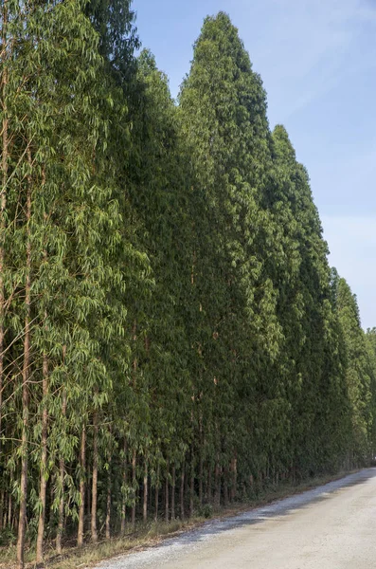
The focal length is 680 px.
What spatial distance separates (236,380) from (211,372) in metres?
1.90

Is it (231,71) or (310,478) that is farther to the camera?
(310,478)

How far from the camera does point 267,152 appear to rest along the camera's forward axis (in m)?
24.4

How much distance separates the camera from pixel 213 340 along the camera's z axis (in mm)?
18406

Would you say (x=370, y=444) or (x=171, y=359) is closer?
(x=171, y=359)

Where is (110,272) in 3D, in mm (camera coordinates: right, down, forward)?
(-1126, -172, 9820)

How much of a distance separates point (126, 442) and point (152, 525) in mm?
1888

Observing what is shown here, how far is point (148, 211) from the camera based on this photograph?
553 inches

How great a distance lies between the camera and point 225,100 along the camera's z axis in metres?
22.4

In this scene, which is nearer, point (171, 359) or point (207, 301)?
point (171, 359)

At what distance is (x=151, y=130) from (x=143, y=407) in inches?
216

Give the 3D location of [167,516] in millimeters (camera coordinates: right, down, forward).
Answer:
(-469, 5214, 15250)

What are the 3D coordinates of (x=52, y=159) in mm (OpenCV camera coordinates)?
(-1947, -1790, 9734)

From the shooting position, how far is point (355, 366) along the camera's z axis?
171 ft

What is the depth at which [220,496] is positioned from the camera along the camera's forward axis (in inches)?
799

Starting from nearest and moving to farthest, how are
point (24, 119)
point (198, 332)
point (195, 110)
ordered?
point (24, 119), point (198, 332), point (195, 110)

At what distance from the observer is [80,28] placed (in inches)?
387

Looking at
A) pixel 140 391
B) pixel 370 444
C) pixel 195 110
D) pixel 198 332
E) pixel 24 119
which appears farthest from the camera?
pixel 370 444

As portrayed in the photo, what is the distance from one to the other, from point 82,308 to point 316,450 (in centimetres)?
2686

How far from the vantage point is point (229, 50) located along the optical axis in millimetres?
23516

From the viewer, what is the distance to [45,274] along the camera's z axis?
9.39 m

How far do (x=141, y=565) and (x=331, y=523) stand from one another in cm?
643

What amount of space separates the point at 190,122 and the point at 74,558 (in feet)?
49.4
